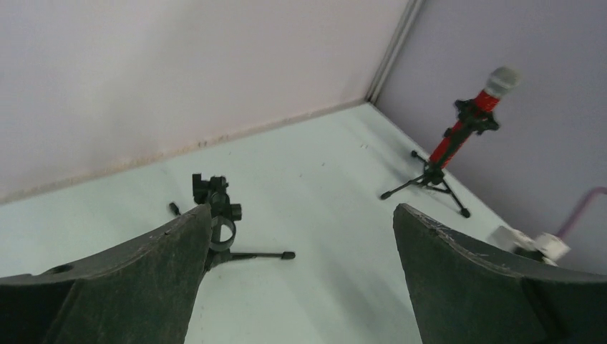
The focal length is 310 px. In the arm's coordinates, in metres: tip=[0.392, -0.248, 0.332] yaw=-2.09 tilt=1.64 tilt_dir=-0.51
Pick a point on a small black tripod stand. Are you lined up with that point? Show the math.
Small black tripod stand: pixel (209, 190)
Going straight down, the gripper lands: below the image
Offset right in the image ~ -0.067 m
Offset up in the image ~ 0.116 m
Image right, in the arm's axes = (cos(yaw), sin(yaw)) = (cos(-2.09), sin(-2.09)) = (-0.496, -0.868)
Image up, in the arm's axes = (-sin(yaw), cos(yaw)) = (0.868, -0.496)
Move = offset right * image right + offset up * image up = -0.067 * (-0.496, -0.868) + 0.116 * (0.868, -0.496) = (0.134, 0.001) m
Target = tip + move = (0.392, -0.248) + (0.134, 0.001) = (0.526, -0.247) m
Length of the move = sqrt(0.134**2 + 0.001**2) = 0.134 m
Lined up (within 0.02 m)? 0.134 >= 0.02, so no
